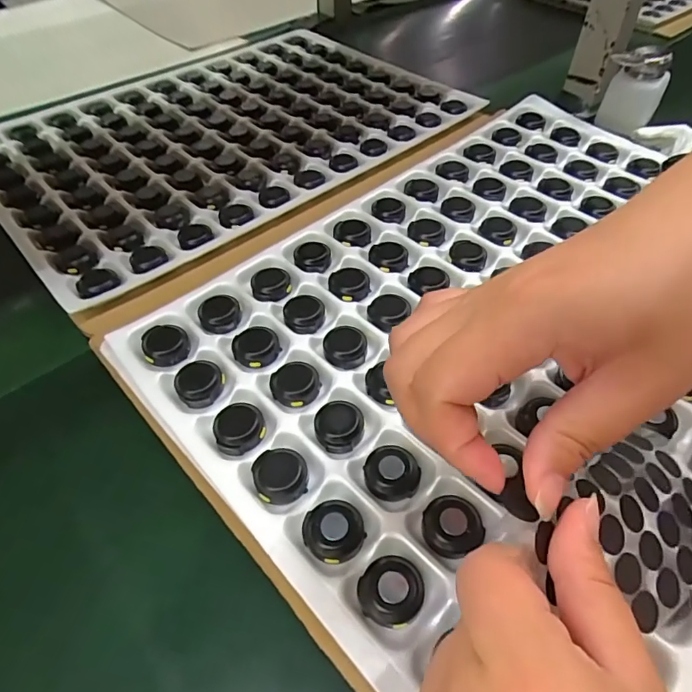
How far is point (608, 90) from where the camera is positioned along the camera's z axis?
519mm

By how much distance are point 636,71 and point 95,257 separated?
1.799 ft

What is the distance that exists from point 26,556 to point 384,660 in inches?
7.45

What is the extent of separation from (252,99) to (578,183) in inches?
15.42

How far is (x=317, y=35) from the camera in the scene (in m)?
0.695

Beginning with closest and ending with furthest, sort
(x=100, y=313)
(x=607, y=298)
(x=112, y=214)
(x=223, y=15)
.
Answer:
(x=607, y=298)
(x=100, y=313)
(x=112, y=214)
(x=223, y=15)

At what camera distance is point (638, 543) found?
18.2cm

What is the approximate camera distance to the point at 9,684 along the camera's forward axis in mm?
220

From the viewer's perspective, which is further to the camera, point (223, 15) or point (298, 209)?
point (223, 15)

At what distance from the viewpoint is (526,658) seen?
118 mm

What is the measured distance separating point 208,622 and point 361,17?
886mm

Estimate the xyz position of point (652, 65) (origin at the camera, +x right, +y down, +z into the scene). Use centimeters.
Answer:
(30.7, -28.0, 48.5)

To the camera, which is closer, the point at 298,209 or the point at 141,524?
the point at 141,524

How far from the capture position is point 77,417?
0.311 m

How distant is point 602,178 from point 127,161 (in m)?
0.469

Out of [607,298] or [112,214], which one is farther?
[112,214]

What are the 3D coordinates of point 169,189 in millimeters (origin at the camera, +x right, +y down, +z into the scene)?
(-170, -151, 467)

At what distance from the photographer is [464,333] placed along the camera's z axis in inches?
6.27

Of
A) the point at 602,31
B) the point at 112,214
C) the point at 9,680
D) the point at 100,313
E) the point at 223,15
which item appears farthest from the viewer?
the point at 223,15

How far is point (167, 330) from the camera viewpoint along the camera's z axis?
0.331m

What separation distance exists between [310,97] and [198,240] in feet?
0.964

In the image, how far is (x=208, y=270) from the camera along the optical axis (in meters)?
0.411

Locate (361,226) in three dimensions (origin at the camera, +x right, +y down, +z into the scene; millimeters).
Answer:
(12, -99, 401)
